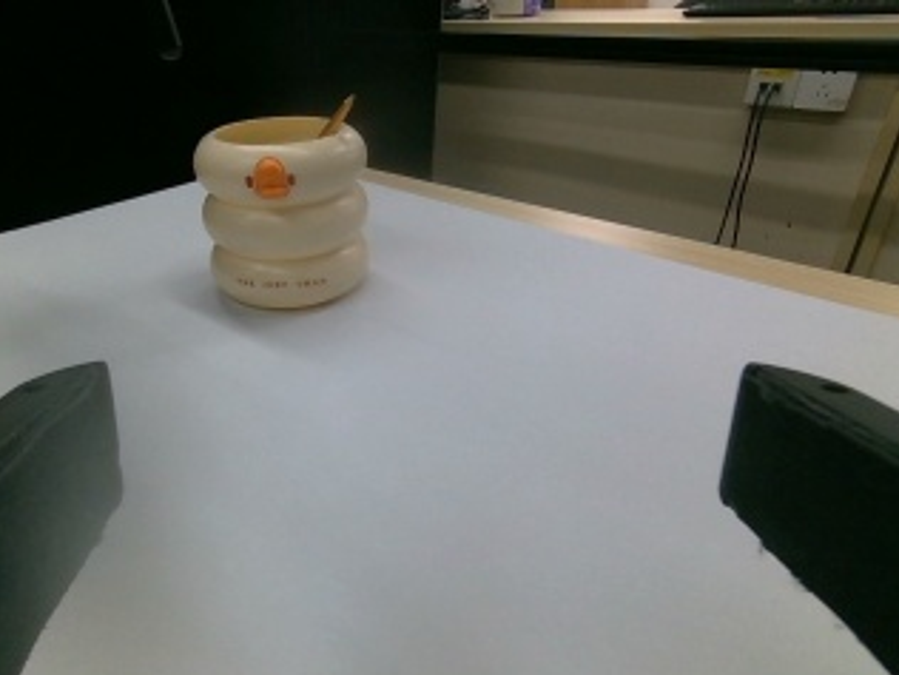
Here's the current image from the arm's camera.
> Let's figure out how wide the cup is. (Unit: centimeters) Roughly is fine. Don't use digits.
Ten centimetres
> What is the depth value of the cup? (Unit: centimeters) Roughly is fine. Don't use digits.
Thirty-four centimetres
